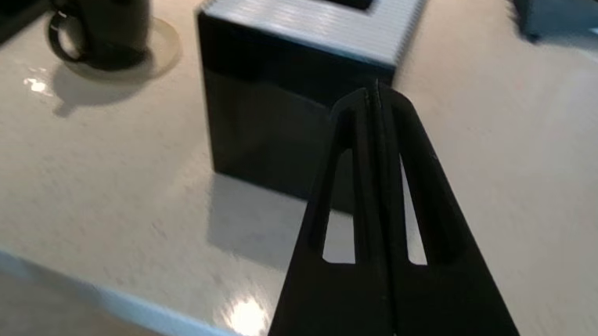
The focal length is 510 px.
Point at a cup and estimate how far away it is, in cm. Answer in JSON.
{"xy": [99, 3], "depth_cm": 43.3}
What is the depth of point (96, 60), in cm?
47.1
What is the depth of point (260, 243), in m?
0.361
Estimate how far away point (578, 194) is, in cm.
42.1
